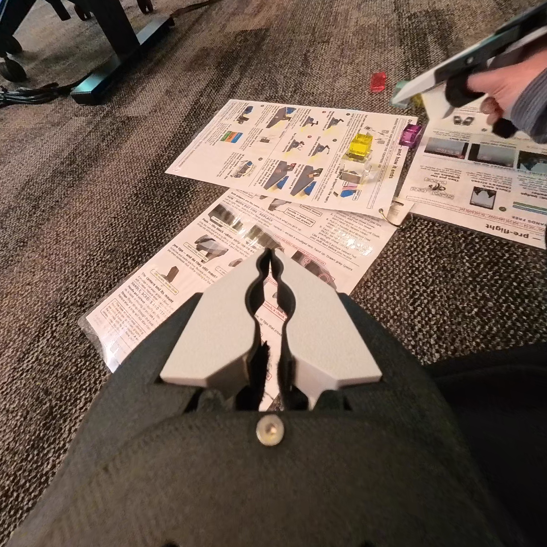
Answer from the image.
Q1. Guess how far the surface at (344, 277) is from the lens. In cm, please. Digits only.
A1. 31.1

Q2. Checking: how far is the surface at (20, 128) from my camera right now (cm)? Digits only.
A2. 66.6

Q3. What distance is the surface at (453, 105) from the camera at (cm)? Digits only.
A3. 28.4

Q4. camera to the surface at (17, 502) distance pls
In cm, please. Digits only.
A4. 24.1

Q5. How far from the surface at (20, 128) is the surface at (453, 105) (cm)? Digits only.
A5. 105.2

